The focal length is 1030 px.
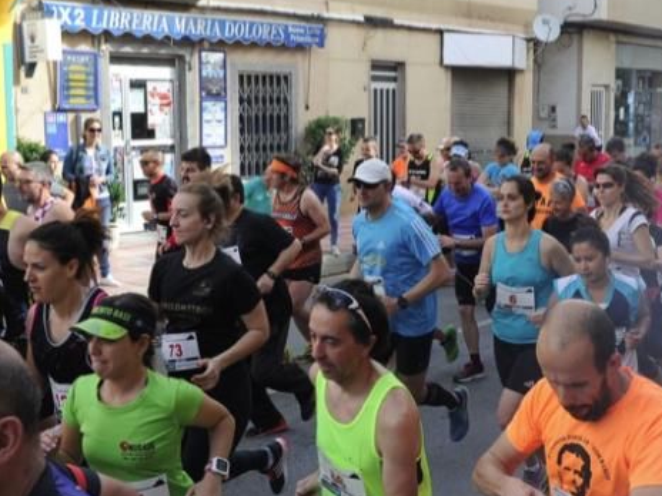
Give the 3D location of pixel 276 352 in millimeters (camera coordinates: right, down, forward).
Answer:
(-337, 654, 6492)

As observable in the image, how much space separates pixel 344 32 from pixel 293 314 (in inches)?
424

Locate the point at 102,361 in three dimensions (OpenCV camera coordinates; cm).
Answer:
(-75, 37, 346)

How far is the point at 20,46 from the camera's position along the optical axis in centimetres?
1284

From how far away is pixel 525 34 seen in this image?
70.0ft

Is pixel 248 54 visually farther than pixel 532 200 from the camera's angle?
Yes

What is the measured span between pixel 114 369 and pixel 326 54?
14.0m

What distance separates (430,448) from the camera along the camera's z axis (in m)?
6.50

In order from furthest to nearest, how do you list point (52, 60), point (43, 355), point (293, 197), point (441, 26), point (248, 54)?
point (441, 26)
point (248, 54)
point (52, 60)
point (293, 197)
point (43, 355)

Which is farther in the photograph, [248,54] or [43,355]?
[248,54]

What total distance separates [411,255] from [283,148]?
10.5 m

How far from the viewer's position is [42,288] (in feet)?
13.2

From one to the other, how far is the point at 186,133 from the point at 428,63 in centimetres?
593

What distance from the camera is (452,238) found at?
8.21 meters

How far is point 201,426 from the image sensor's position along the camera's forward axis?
374cm

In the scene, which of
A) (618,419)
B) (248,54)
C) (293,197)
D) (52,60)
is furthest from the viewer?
(248,54)

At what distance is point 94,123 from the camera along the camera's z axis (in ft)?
39.3

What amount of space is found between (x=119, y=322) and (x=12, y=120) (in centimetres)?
593

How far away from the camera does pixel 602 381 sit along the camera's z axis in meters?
2.71

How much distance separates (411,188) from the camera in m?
12.7

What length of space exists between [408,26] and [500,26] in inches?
125

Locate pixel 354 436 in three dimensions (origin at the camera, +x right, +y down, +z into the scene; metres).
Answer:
(0.08, 0.58, 3.20)

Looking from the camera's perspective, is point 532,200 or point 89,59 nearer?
point 532,200
